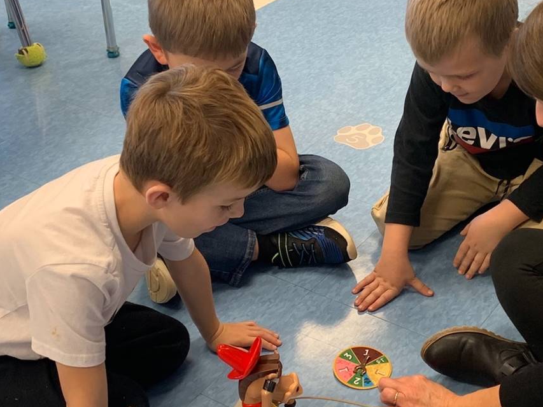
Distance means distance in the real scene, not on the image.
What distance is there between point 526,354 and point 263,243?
1.67ft

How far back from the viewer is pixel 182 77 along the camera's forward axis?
0.97m

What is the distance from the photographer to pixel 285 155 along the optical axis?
4.77 feet

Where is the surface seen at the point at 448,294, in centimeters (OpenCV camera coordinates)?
(30, 16, 145)

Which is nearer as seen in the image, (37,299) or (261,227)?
(37,299)

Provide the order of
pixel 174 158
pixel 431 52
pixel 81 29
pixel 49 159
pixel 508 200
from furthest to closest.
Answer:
pixel 81 29, pixel 49 159, pixel 508 200, pixel 431 52, pixel 174 158

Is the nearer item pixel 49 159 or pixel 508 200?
pixel 508 200

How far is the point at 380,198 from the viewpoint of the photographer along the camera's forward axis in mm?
1693

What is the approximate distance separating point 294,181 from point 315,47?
3.05 feet

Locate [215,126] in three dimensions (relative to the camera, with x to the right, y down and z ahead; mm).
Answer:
(-58, -81, 925)

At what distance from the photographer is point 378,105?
6.68 feet

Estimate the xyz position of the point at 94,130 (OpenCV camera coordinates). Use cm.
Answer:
(-40, -16, 200)

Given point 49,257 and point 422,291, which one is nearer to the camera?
point 49,257

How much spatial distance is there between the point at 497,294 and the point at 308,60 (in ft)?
3.81

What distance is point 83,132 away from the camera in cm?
200

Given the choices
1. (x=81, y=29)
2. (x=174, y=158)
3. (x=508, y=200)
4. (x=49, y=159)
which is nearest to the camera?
(x=174, y=158)

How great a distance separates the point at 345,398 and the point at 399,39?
1363mm

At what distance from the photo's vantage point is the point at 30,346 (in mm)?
1061

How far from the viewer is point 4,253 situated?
39.8 inches

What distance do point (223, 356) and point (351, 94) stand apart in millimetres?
1160

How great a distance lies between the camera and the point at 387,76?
217cm

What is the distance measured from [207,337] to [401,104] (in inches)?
38.1

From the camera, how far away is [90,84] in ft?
7.31
